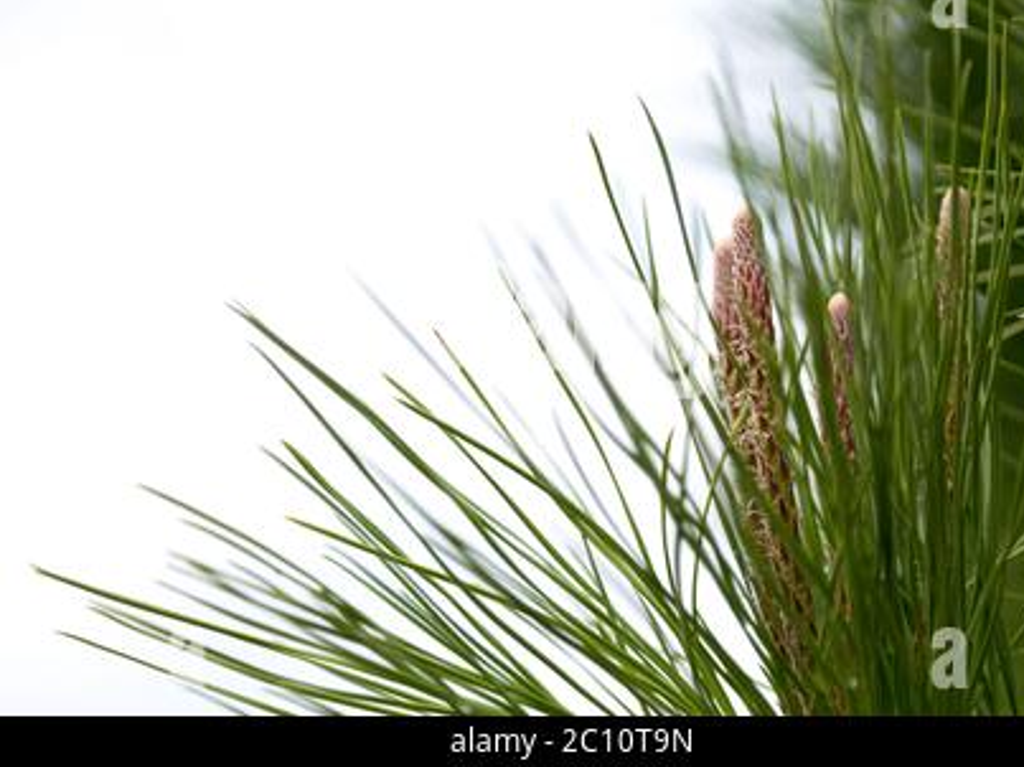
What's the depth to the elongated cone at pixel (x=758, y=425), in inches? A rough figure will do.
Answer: Roughly 31 in.
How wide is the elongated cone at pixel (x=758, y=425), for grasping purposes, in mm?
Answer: About 12 mm.
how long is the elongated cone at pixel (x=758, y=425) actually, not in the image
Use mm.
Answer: It's about 120 mm long.
